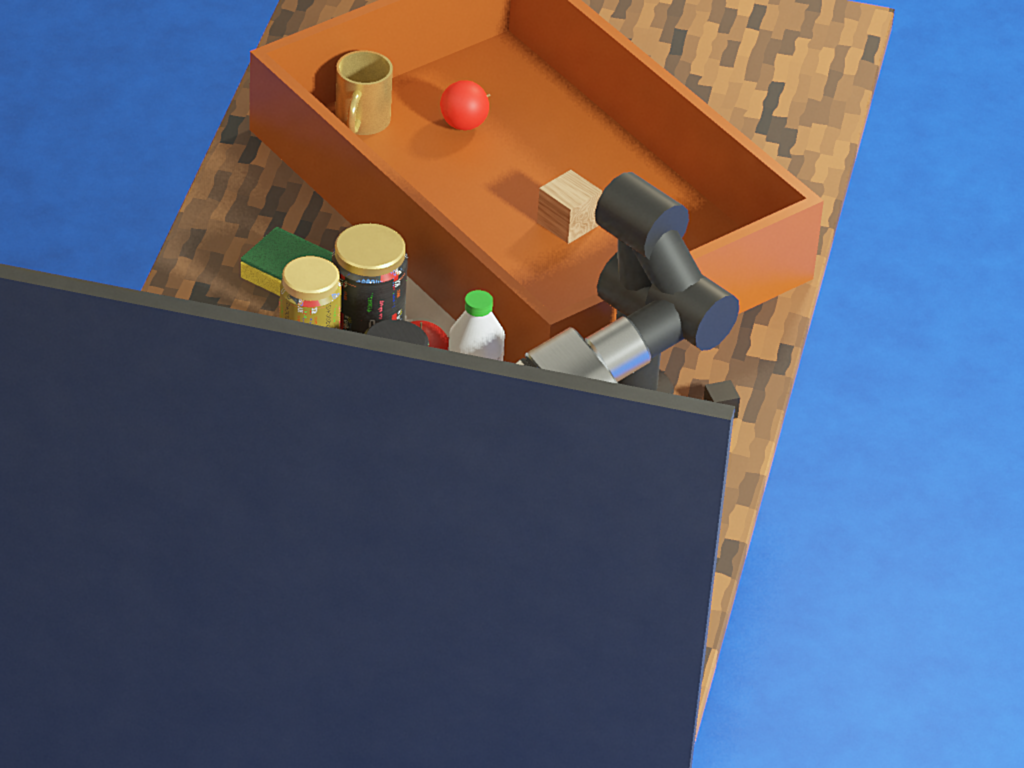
Seen from the camera, the spot at pixel [266, 266] lies at a depth of 4.62 m.
The nearer to the camera, of the spot at pixel [656, 587] and the mug at [364, 92], is the spot at pixel [656, 587].
The jar at [370, 276] appears at a camera distance of 4.50 m.
The block at [568, 206] lies at a distance from the spot at pixel [266, 266] of about 0.37 m.
Subtracting the depth of the spot at pixel [3, 375] from that of the block at [568, 206] gives 0.80 m.
Relative to the camera, the spot at pixel [831, 294] sits at a depth of 5.66 m.
